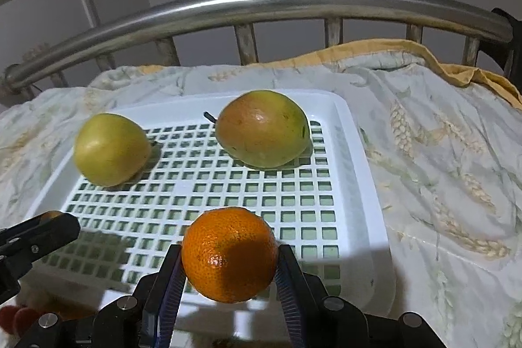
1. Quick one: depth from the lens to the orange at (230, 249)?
around 9.9 cm
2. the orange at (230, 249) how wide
around 3.9 cm
